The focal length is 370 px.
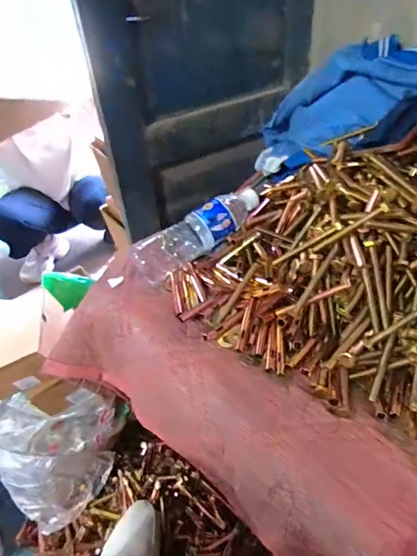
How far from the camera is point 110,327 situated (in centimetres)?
54.3

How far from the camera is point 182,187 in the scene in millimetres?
824

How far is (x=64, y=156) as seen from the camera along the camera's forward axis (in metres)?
1.099

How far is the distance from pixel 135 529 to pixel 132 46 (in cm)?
75.9

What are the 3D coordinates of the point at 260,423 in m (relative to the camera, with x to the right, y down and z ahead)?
(0.057, 0.160, 0.403)

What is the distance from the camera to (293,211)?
56.8cm

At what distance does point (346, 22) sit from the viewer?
658mm

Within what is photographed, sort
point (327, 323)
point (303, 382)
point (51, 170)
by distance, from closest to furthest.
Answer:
point (303, 382) < point (327, 323) < point (51, 170)

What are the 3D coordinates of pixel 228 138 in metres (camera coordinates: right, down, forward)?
(0.045, -0.309, 0.814)

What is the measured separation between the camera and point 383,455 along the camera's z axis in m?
0.358

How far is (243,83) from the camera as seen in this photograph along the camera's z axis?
0.783 meters

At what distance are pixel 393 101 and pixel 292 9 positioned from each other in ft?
1.145

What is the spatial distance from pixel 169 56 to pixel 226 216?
1.119 feet

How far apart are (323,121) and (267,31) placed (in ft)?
0.922

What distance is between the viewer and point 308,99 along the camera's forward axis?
642mm

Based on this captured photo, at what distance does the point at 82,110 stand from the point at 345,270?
92.3 cm

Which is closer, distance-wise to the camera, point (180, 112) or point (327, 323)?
point (327, 323)

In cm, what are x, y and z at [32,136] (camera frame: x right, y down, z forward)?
(-49.5, -39.7, 103.4)

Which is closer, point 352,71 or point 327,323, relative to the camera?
point 327,323

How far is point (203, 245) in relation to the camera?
0.580 meters

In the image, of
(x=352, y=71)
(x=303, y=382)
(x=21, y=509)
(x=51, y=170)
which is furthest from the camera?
(x=51, y=170)

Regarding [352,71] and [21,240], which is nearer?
[352,71]

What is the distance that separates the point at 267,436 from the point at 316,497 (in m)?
0.071
